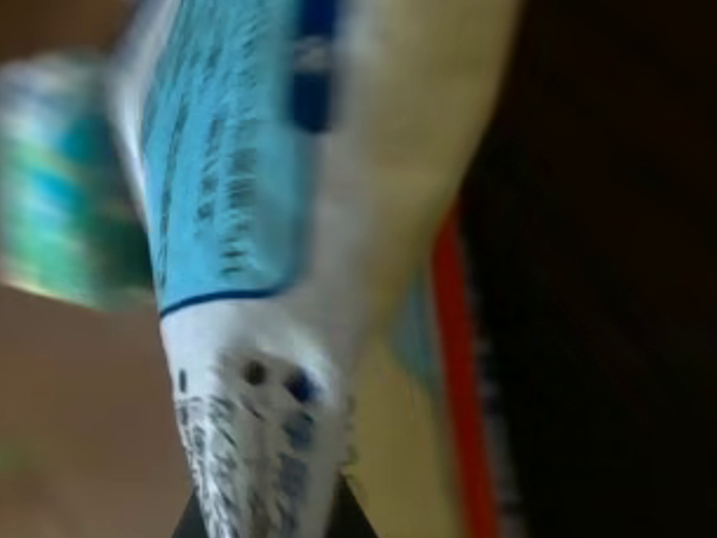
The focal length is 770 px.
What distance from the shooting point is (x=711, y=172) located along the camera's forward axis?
0.123 meters

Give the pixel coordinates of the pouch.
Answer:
(280, 172)

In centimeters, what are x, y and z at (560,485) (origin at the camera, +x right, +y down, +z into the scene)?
(3.5, 3.8, 14.2)

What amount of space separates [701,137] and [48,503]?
0.275 meters

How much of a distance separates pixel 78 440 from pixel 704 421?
0.726 feet

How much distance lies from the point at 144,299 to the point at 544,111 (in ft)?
0.445

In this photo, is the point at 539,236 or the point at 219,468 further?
the point at 539,236

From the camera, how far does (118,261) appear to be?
0.717 feet

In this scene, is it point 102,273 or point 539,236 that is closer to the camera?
point 539,236

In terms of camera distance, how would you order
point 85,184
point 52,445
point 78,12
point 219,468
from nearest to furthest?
point 219,468 → point 85,184 → point 78,12 → point 52,445

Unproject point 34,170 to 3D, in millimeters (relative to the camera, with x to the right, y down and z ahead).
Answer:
(-99, -30, 220)

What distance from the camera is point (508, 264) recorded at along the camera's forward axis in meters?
0.148

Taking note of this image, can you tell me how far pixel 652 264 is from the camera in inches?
5.11

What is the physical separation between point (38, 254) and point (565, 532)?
16.6 cm

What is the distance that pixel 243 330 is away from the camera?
0.218 ft

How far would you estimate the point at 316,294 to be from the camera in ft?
0.219

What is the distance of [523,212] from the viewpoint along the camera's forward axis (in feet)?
0.477

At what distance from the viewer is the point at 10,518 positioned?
1.071 ft
